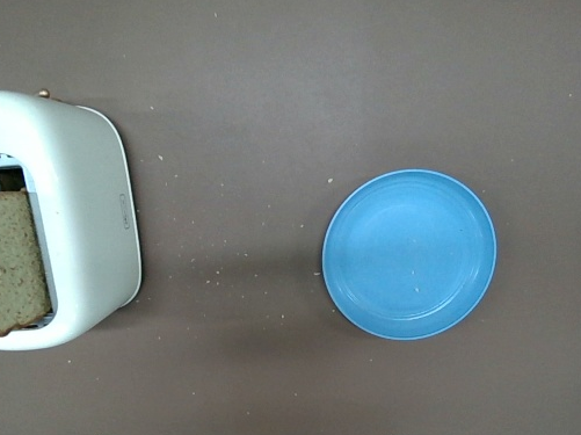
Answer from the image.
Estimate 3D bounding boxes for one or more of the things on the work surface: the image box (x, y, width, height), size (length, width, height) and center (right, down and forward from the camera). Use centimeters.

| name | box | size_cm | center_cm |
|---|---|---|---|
| blue plate | [322, 169, 174, 171] | [19.5, 19.3, 1.8] | [13.7, 4.6, 53.0] |

